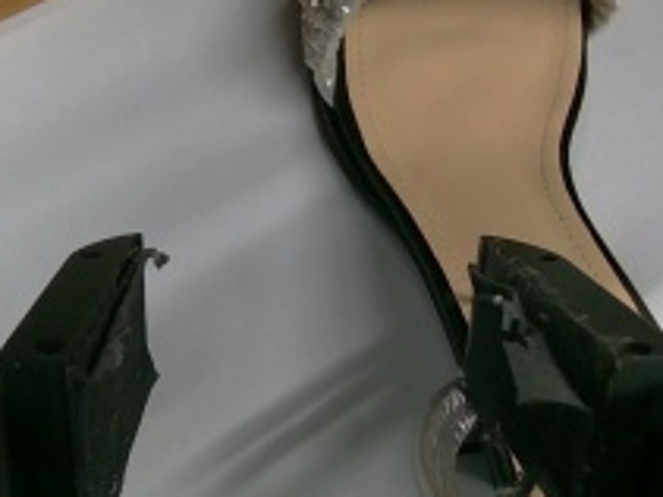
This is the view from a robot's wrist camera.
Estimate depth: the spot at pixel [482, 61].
The camera is 20.8 centimetres from the spot at pixel [482, 61].
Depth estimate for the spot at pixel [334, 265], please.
It's 19.8 centimetres away.
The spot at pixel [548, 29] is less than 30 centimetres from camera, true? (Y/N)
Y
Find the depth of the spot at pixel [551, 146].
Roughly 20.2 centimetres.
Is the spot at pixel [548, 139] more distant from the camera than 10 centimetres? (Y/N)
Y
